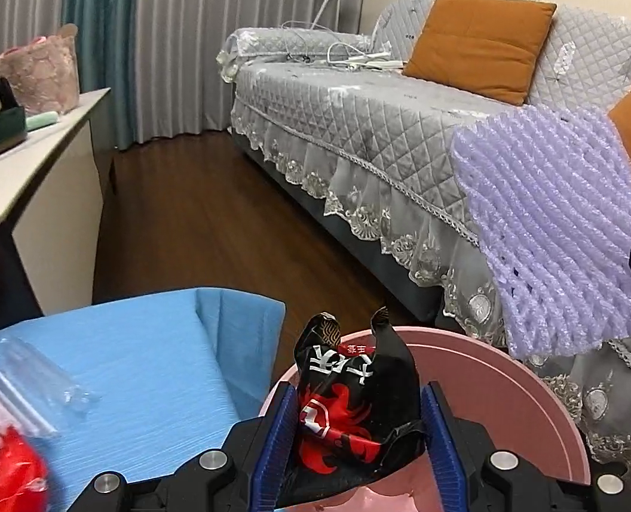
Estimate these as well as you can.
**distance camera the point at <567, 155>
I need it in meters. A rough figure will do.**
0.15

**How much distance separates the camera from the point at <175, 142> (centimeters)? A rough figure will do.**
184

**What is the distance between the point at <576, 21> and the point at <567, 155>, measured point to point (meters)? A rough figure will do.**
1.12

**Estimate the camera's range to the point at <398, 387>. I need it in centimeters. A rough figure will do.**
11

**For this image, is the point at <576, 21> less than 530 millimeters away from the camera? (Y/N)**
N.

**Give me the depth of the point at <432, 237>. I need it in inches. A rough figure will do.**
21

